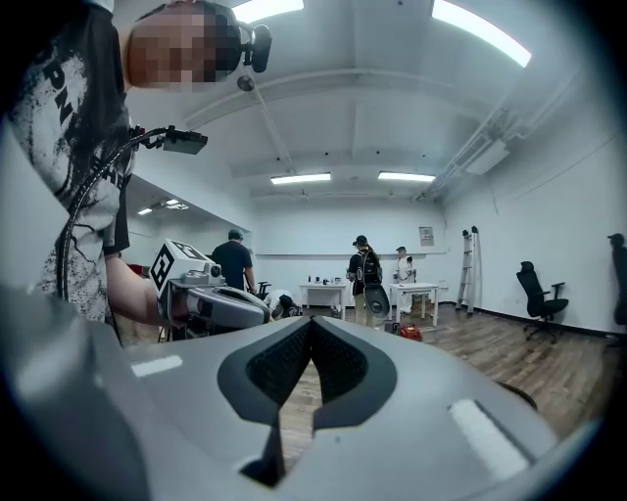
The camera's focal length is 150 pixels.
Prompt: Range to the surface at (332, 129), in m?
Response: About 2.204 m.

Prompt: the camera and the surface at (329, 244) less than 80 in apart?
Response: No.

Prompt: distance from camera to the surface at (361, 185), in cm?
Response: About 353.4 cm.

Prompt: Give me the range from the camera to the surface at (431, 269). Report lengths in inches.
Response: About 131.6 in.

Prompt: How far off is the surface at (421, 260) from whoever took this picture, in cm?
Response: About 341.2 cm.

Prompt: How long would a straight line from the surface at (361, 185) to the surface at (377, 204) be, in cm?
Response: About 68.0 cm.

